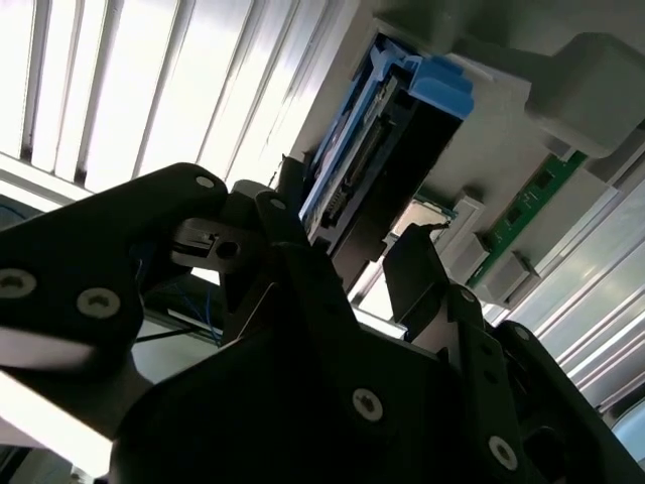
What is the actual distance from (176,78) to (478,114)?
0.20 meters

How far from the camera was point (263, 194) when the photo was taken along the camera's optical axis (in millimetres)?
118

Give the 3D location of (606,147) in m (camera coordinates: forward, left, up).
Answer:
(0.122, -0.088, 0.029)

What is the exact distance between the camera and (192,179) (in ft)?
0.34

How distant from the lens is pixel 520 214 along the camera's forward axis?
0.871 feet

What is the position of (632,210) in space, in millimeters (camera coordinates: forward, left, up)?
(283, -224, 21)

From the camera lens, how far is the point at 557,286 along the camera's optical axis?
12.62 inches

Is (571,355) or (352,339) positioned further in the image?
(571,355)

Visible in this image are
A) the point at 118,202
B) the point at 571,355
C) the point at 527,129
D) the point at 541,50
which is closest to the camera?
the point at 118,202

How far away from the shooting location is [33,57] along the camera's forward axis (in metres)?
0.26

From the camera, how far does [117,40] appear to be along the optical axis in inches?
9.72

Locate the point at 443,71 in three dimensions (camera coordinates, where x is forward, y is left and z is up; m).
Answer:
(0.103, -0.032, 0.044)

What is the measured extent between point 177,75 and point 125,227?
0.21 metres

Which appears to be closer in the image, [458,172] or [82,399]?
[82,399]

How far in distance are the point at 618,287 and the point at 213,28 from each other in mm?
357

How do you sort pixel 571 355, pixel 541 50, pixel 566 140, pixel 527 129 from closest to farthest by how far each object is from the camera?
1. pixel 566 140
2. pixel 541 50
3. pixel 527 129
4. pixel 571 355

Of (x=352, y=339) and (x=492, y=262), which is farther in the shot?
(x=492, y=262)

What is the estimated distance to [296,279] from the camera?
3.27 inches

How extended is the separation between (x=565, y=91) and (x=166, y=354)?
4.699 feet

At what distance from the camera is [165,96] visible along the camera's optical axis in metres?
0.26

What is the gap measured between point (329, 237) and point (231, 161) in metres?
0.17

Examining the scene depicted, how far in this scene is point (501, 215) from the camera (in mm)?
284

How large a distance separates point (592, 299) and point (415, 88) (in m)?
0.31
